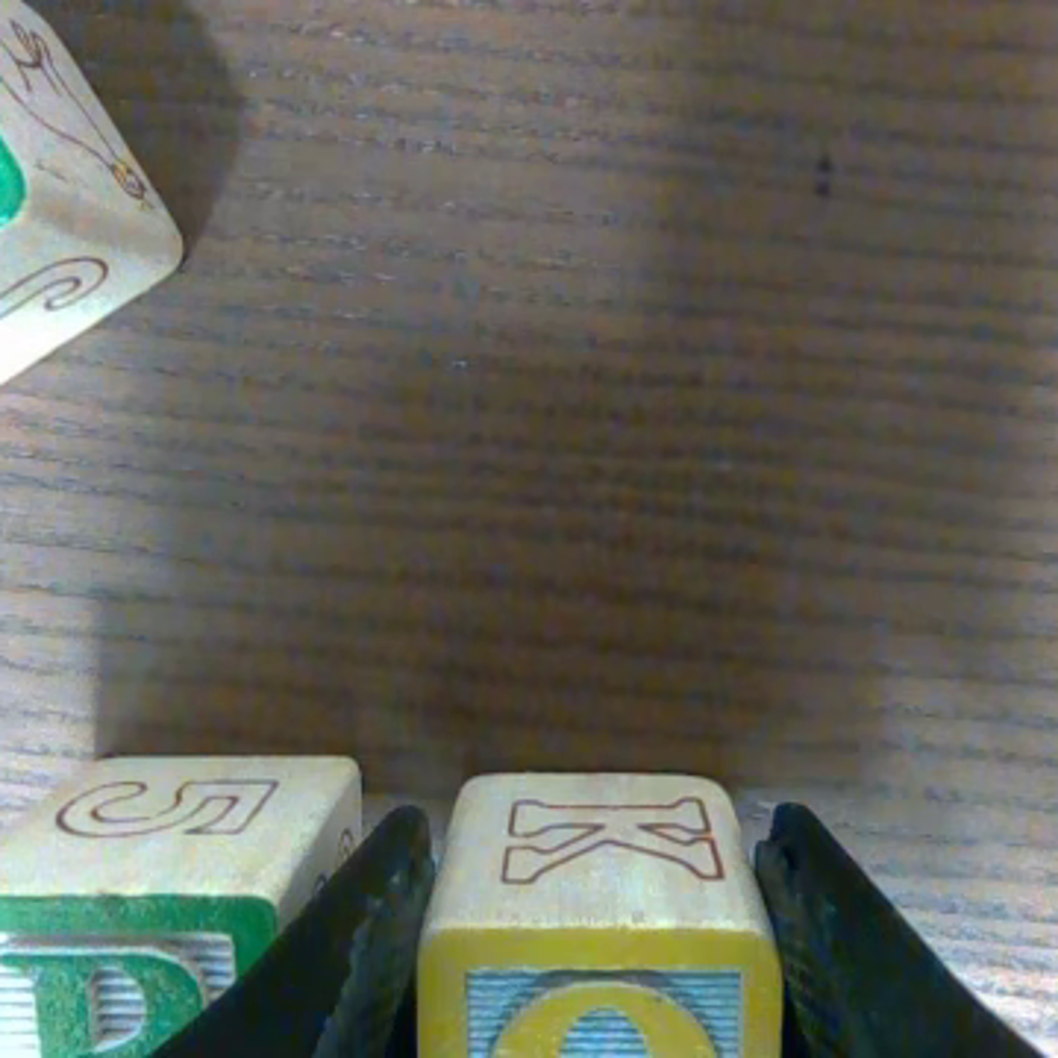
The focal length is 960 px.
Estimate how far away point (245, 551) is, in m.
0.103
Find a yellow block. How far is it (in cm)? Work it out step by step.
Location: (598, 918)
Endpoints: (424, 915), (765, 915)
Size in the image = 765 - 424 = 341 px
Actual size ≈ 2.7 cm
Depth = focal length · actual size / size in the image = 960 · 2.7 / 341 = 7.6 cm
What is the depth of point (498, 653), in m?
0.105
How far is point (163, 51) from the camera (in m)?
0.096
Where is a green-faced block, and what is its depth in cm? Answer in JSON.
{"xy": [136, 903], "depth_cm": 7.6}
